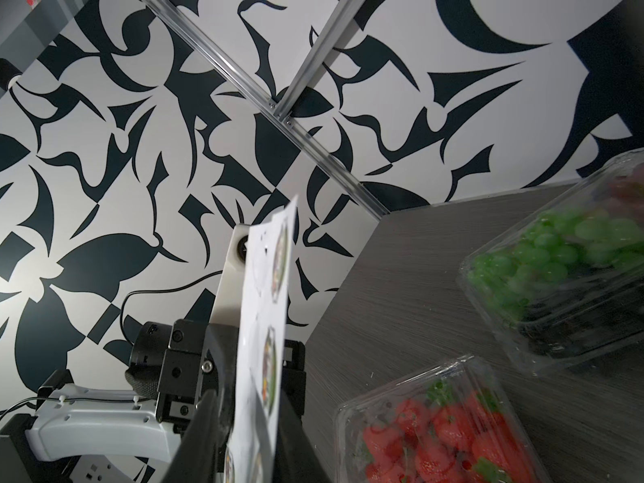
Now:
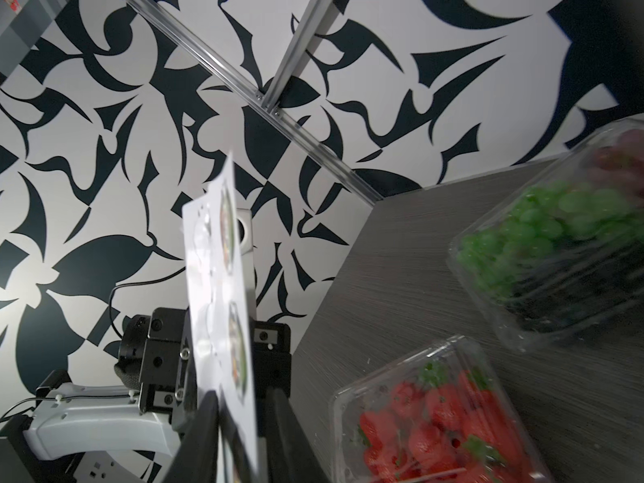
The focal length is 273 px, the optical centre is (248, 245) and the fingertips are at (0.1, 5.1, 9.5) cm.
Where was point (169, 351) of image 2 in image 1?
[188, 363]
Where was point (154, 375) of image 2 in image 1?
[172, 385]
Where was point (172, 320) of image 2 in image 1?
[193, 332]
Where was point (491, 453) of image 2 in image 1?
[503, 478]
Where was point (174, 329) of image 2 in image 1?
[194, 341]
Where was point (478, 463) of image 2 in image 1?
out of view
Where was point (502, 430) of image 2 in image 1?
[513, 455]
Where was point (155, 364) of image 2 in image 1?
[174, 375]
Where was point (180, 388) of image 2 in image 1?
[200, 401]
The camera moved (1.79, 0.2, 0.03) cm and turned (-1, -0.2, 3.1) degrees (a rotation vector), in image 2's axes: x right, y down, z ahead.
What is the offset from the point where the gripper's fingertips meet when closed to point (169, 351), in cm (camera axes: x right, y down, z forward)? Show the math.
Match in image 1: (188, 363)
Lens distortion: small
Corrected for the turn = (188, 363) rotated by (1, 0.2, -3.1) degrees = (196, 360)
Parallax in x = 196 - 169 = 27 px
Pixels from centre = 196 - 248 = -52 px
Depth = (focal length · move right - pixels from centre · move ahead) / parallax = (273 · 1.79 - (-52) · 0.03) / 27 = (488.67 - (-1.56)) / 27 = 490.23 / 27 = 18.2 cm
Right of the camera ≈ -5.2 cm
Down from the camera ≈ 6.6 cm
Offset = (right, down, depth) - fingertips = (-5.2, 6.6, 18.2) - (0.1, 5.1, 9.5) = (-5.3, 1.5, 8.7) cm
Between the fingers? no
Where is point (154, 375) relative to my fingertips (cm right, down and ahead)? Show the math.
Match in image 1: (172, 385)
Lens distortion: small
Corrected for the turn = (172, 385) rotated by (1, 0.2, -3.1) degrees = (181, 383)
Parallax in x = 181 - 154 = 27 px
Pixels from centre = 181 - 248 = -67 px
Depth = (focal length · move right - pixels from centre · move ahead) / parallax = (273 · 1.79 - (-67) · 0.03) / 27 = (488.67 - (-2.01)) / 27 = 490.68 / 27 = 18.2 cm
Right of the camera ≈ -6.2 cm
Down from the camera ≈ 8.1 cm
Offset = (right, down, depth) - fingertips = (-6.2, 8.1, 18.2) - (0.1, 5.1, 9.5) = (-6.3, 3.0, 8.7) cm
Between the fingers? no
